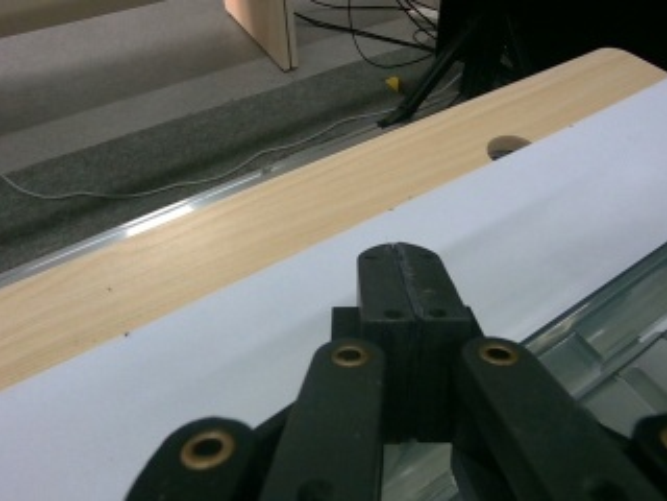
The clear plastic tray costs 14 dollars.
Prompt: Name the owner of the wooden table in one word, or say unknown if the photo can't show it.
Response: Unknown

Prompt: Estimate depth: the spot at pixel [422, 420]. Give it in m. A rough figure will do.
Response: 0.08

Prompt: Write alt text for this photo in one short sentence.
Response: A black robot gripper reaches over a pale wooden table partly covered by a white surface.

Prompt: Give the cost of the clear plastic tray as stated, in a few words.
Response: 14 dollars

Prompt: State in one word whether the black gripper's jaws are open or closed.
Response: Closed

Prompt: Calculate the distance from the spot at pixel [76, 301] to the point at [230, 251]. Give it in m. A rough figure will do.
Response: 0.11

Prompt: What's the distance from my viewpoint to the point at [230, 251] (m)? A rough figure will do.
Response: 0.35

